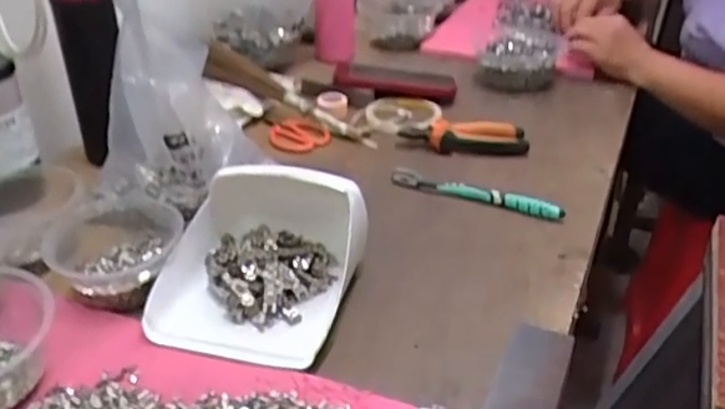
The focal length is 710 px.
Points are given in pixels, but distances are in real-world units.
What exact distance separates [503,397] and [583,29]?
2.454 feet

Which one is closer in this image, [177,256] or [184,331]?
[184,331]

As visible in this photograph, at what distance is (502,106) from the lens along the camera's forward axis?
0.978 metres

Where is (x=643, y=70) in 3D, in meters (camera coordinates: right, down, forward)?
(0.410, -0.196, 1.041)

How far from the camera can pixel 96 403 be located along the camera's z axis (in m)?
0.495

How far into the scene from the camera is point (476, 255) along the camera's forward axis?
2.194 ft

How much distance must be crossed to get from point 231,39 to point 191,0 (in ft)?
0.423

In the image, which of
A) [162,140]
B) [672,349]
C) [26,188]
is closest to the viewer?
[162,140]

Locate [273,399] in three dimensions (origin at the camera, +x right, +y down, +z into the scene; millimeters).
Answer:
(-62, 137, 500)

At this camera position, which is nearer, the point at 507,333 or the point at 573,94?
the point at 507,333

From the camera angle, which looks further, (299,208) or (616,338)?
(616,338)

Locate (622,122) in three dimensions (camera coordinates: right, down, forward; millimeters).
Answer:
(359, -113, 986)

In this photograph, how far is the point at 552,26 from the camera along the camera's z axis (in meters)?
1.208

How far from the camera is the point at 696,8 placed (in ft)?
3.614

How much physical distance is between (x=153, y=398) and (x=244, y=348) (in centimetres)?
7.7

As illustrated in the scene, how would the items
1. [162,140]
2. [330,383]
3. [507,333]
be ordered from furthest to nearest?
[162,140]
[507,333]
[330,383]

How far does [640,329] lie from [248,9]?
98.6 cm

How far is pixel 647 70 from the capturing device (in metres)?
1.039

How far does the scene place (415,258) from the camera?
0.668 meters

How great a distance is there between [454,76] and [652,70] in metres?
0.286

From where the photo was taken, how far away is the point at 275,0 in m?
0.990

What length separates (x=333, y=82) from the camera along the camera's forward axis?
0.967 metres

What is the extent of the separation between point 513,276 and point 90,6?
49.0cm
